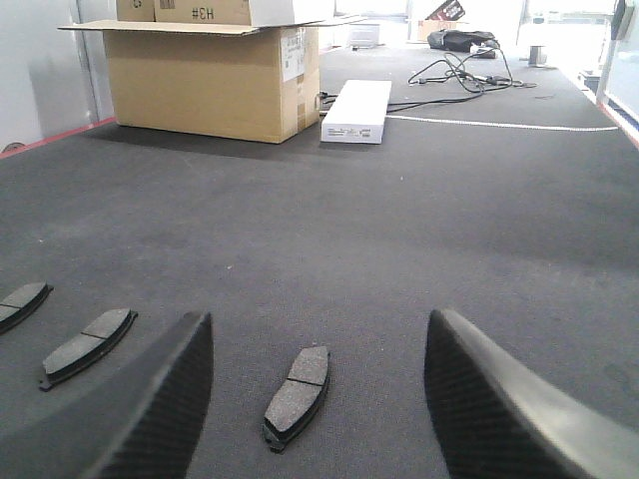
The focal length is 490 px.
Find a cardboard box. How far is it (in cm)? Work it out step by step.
Location: (218, 80)
Opposite edges: (110, 78), (319, 86)
Span in the image = √((319 - 110)² + (86 - 78)²) = 209 px
Physical span ≈ 50.9 cm
Distance from the camera = focal length × physical span / span in the image = 490 × 50.9 / 209 = 119.3 cm
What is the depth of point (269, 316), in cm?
52.8
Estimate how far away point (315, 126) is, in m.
1.277
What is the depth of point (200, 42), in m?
1.082
